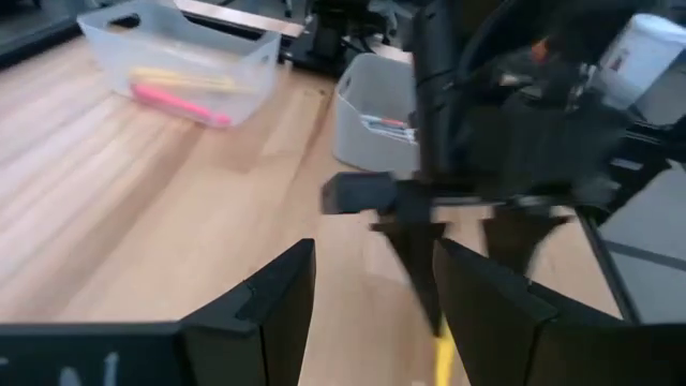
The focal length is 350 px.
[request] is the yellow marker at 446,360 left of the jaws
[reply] no
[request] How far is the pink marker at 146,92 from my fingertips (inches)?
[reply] 16.3
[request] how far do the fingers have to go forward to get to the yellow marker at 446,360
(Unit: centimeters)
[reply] 10.2
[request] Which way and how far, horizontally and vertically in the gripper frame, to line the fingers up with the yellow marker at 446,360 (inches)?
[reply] right by 2.5, down by 5.8
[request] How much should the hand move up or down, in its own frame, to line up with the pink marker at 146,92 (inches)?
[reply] up by 1.2
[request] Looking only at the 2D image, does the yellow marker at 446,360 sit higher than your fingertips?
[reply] no
